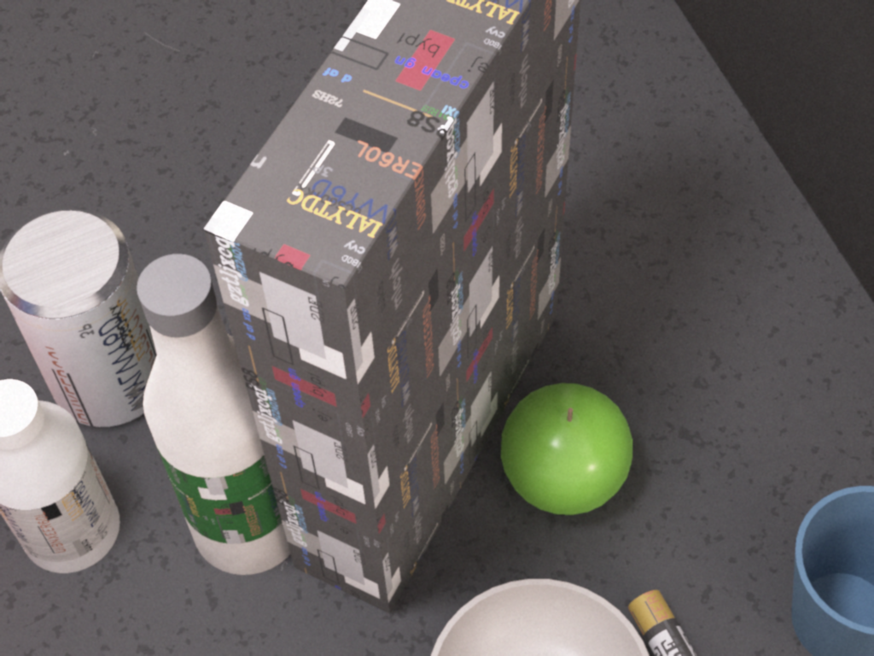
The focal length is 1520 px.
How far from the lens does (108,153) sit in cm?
95.0

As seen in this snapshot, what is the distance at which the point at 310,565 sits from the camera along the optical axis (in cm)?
78.3

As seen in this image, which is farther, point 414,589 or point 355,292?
point 414,589

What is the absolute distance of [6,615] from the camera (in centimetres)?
79.0

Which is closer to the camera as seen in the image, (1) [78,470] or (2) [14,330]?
(1) [78,470]

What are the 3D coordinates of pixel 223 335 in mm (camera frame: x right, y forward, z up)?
(-91, 648, -3)

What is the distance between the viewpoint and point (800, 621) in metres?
0.750

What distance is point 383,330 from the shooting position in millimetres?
585

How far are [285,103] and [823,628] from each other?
469mm

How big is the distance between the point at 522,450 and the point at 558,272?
4.52 inches

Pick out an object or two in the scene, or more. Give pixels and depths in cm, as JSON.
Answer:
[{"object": "bottle", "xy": [207, 422], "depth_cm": 67.0}, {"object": "battery", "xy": [660, 625], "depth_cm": 75.9}]

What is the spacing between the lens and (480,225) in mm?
653

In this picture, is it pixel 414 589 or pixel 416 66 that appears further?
pixel 414 589

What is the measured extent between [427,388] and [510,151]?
11.1 centimetres

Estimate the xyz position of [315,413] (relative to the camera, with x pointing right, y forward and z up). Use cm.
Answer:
(-5.0, 62.4, -3.5)

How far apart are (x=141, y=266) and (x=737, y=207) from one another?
0.359 meters

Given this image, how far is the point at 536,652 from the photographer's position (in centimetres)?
76.8

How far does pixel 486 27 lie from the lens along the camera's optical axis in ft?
1.921
